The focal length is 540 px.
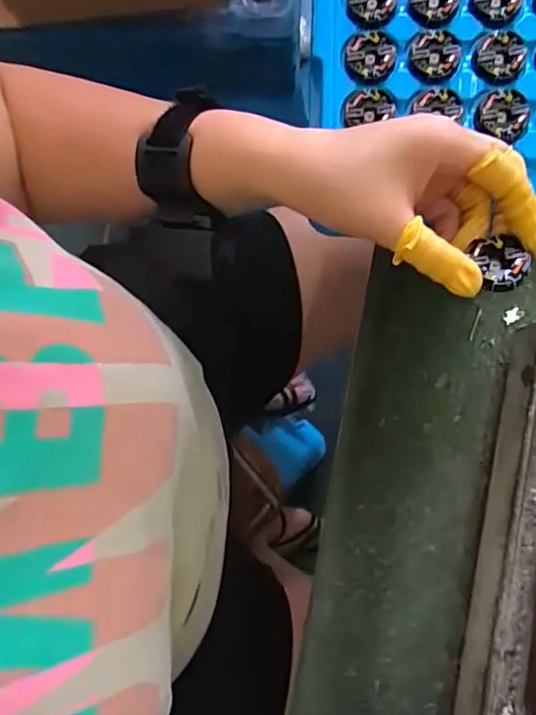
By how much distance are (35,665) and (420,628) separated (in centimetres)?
20.5

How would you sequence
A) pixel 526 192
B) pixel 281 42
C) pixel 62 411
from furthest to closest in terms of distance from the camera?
pixel 281 42 → pixel 526 192 → pixel 62 411

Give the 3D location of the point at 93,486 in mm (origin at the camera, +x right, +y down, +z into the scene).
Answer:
(-72, 54, 235)

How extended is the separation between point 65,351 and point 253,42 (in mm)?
457

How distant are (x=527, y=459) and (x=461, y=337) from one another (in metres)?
0.084

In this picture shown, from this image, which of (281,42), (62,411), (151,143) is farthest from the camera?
(281,42)

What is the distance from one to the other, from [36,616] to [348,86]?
326 millimetres

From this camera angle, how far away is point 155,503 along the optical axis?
0.256 metres

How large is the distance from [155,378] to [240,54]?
0.452 metres

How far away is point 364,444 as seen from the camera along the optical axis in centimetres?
32.6

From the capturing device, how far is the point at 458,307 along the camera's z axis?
1.052ft

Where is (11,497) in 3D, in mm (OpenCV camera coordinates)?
(-95, 52, 213)

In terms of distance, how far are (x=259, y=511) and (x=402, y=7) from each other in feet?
1.608

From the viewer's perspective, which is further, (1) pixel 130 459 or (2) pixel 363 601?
(2) pixel 363 601

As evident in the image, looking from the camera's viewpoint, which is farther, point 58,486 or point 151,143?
point 151,143

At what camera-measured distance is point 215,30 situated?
53.6cm

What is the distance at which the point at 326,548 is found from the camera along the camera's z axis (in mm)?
324

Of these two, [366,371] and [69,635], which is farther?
[366,371]

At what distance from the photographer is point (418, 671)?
12.25 inches

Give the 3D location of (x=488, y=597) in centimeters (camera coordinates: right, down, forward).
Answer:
(11.6, 12.4, 28.0)

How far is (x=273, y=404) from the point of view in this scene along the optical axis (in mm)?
866

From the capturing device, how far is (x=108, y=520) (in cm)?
24.0

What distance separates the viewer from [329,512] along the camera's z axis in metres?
0.328
